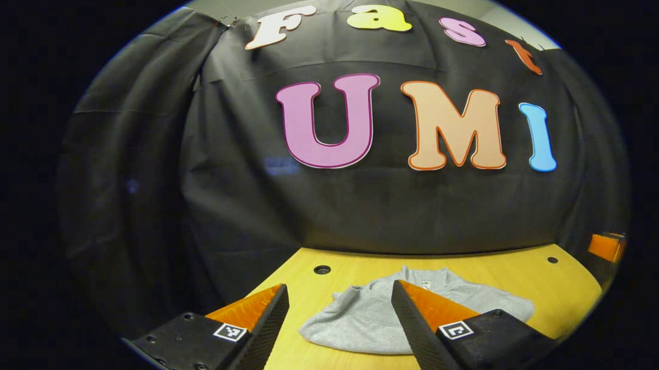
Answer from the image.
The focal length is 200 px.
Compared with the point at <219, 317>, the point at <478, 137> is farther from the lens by 0.345 m.
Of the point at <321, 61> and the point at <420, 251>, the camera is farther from the point at <420, 251>.
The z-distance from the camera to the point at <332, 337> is 0.248 m.
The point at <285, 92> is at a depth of 0.493 m.
